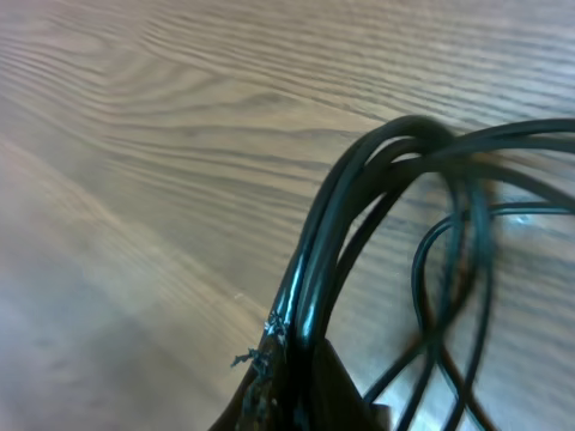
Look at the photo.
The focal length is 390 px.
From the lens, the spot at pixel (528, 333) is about 6 in away.
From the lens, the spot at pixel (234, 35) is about 9 in away.
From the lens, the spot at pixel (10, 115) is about 16 in away.
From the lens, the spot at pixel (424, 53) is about 7 in away.
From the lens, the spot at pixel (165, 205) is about 11 in away.
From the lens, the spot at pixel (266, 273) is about 9 in away.
